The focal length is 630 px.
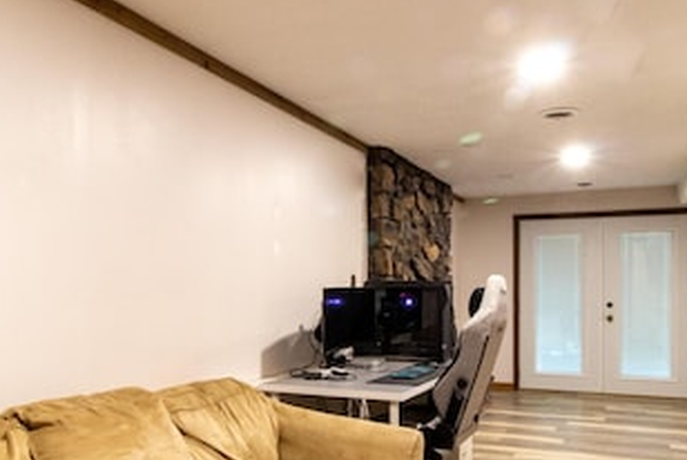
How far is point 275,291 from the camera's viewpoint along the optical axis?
3.50m

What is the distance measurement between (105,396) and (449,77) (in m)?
2.23

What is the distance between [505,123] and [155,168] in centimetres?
241

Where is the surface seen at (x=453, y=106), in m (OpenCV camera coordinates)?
(0.63, -0.69, 3.78)

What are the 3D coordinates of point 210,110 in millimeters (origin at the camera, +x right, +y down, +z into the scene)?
(-625, -542, 3042)

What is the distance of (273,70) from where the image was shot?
323 cm

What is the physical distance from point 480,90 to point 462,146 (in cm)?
132

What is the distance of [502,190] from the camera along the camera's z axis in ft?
22.3

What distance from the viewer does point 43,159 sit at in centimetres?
214

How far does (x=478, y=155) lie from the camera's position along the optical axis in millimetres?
5090

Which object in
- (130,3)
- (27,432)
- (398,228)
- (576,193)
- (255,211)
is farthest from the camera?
(576,193)

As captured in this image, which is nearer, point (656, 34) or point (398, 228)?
point (656, 34)

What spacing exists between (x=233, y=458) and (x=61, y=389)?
667mm

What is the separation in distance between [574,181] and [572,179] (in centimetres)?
15

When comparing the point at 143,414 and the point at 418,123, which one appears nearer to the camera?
the point at 143,414

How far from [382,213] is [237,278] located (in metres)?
1.89

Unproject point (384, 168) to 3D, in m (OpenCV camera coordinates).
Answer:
(0.31, -0.44, 4.92)

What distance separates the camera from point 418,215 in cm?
556

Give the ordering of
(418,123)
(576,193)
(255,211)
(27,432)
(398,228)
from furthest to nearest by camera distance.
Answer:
1. (576,193)
2. (398,228)
3. (418,123)
4. (255,211)
5. (27,432)

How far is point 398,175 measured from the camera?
16.9 feet

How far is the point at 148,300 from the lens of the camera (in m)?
2.55

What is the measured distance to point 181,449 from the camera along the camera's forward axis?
2060mm

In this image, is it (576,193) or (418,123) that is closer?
(418,123)
